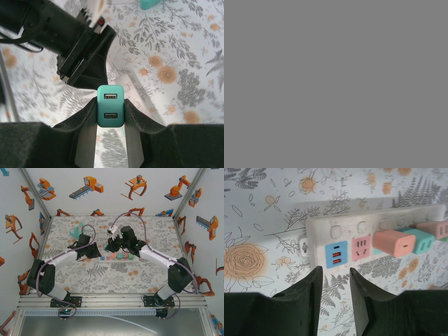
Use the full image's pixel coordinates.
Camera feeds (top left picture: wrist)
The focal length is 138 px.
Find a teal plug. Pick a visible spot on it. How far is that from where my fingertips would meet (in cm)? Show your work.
Where the fingertips would meet: pixel (110, 101), depth: about 14.9 cm
Teal plug: pixel (110, 105), depth: about 12.8 cm
Ahead = object depth - fingertip depth = 12.8 - 14.9 = -2.1 cm
Right of the fingertips: about 0.0 cm
Down from the fingertips: about 0.1 cm
Total distance = sqrt(ahead^2 + right^2 + down^2) = sqrt((-2.1)^2 + 0.0^2 + 0.1^2) = 2.1 cm
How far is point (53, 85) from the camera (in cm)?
36.2
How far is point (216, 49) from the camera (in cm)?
31.3
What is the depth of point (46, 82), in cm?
36.8
